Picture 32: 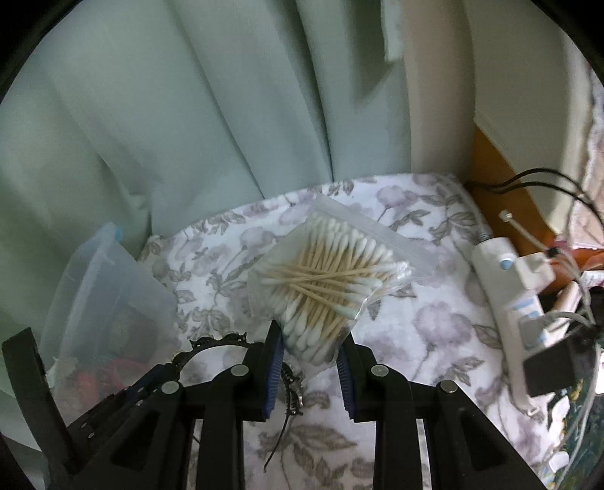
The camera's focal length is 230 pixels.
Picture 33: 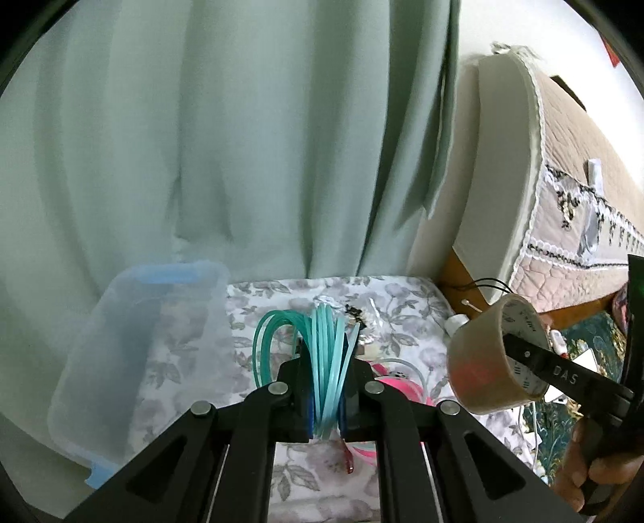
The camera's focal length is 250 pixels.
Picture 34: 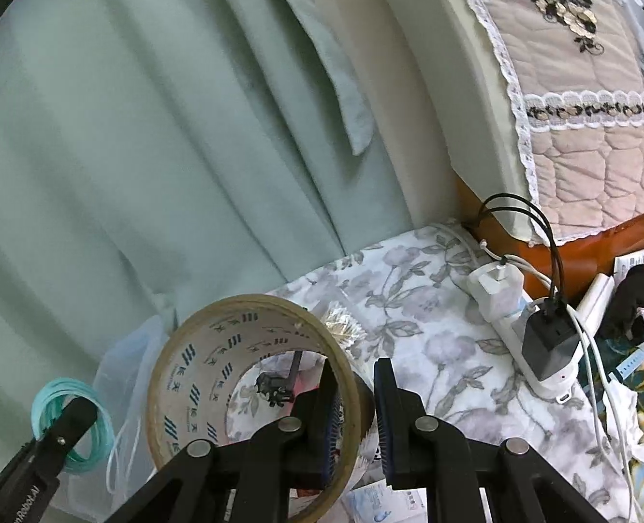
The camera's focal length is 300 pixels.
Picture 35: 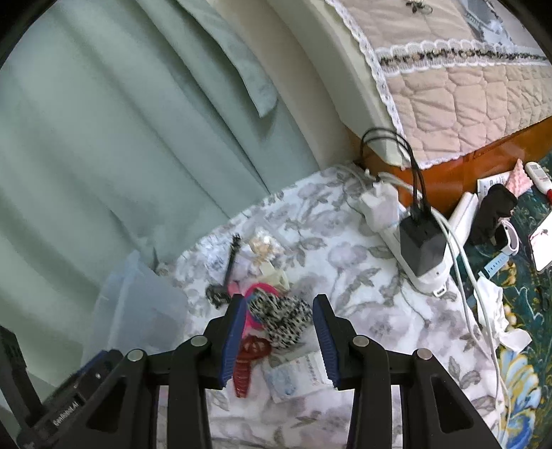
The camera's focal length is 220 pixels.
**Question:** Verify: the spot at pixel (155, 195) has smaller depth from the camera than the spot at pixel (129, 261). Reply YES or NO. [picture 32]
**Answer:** NO.

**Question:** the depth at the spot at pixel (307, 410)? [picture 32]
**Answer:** 0.187 metres.

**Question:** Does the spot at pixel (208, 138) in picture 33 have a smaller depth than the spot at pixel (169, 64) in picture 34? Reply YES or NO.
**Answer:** NO.

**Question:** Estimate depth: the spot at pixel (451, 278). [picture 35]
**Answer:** 0.199 metres.

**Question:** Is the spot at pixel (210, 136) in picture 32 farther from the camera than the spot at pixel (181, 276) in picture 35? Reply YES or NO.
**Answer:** NO.

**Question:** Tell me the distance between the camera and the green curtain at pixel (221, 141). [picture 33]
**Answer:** 0.319 metres.

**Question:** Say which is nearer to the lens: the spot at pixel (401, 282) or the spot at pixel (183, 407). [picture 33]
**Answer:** The spot at pixel (183, 407).

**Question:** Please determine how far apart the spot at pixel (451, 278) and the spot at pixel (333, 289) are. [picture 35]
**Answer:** 0.164 metres.

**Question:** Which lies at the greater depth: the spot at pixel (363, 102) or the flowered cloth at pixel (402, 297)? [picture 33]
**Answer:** The flowered cloth at pixel (402, 297).

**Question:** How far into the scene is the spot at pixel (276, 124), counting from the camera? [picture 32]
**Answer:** 0.244 metres.

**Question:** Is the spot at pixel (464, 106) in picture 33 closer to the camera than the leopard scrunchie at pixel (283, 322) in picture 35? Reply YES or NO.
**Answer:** NO.

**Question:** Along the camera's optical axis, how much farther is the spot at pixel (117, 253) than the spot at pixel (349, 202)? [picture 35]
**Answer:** 0.114 metres.

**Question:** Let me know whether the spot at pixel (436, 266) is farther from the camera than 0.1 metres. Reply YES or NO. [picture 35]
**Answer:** YES.

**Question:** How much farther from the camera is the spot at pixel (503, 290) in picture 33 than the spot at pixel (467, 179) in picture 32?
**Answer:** 0.095 metres.

